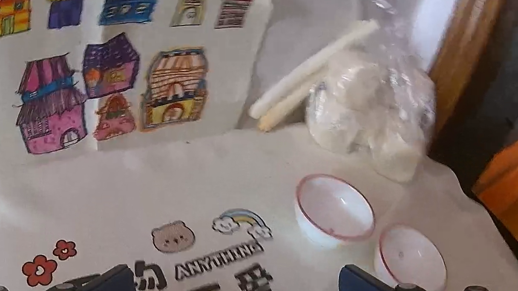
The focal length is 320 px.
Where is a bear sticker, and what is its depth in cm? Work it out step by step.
Position in the image: (174, 236)
Endpoints: (153, 245), (192, 231)
Size in the image = √((192 - 153)² + (245 - 231)²) = 41 px
True size ≈ 3.8 cm
Depth = focal length × true size / size in the image = 320 × 3.8 / 41 = 29.7 cm
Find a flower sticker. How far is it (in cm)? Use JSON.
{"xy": [39, 271], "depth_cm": 22.4}
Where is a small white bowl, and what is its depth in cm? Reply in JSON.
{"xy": [335, 215], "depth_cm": 33.5}
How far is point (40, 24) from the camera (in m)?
0.215
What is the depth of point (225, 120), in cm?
40.6
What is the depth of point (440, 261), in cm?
28.3
